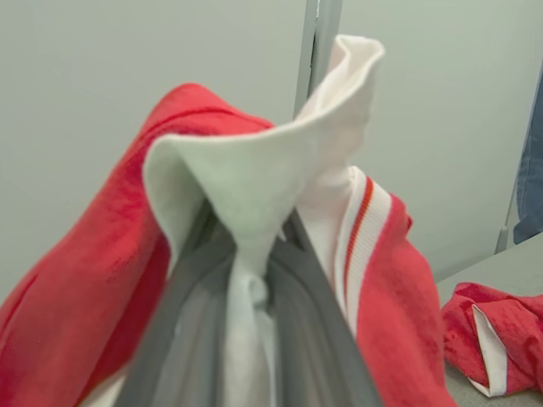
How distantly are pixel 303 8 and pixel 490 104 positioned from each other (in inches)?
29.88

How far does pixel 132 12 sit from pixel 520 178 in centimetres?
140.3

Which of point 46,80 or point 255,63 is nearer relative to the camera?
point 46,80

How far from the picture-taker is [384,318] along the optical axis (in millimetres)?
119

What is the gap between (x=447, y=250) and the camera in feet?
4.262

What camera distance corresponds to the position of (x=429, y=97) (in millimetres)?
1002

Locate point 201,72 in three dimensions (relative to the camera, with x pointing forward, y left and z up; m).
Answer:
(0.590, 0.097, 0.185)

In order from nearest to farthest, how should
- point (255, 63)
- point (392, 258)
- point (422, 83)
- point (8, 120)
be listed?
point (392, 258), point (8, 120), point (255, 63), point (422, 83)

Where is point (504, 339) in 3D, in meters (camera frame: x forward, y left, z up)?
(0.492, -0.246, -0.143)

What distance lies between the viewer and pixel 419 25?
2.919 feet

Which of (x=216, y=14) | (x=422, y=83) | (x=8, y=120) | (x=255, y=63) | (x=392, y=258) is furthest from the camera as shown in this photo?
(x=422, y=83)

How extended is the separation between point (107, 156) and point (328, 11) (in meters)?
0.440

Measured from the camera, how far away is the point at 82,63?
1.572 ft

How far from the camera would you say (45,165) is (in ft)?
1.619

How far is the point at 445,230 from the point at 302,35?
2.570 ft

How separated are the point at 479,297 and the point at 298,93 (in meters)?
0.404

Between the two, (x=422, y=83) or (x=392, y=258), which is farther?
(x=422, y=83)

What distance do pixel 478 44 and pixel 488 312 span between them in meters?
0.804

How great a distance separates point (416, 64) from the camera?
930 millimetres

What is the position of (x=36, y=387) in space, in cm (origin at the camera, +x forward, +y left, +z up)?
(9.1, 5.0, -3.9)

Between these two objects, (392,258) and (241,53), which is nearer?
(392,258)

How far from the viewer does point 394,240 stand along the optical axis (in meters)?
0.126

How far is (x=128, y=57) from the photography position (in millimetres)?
514
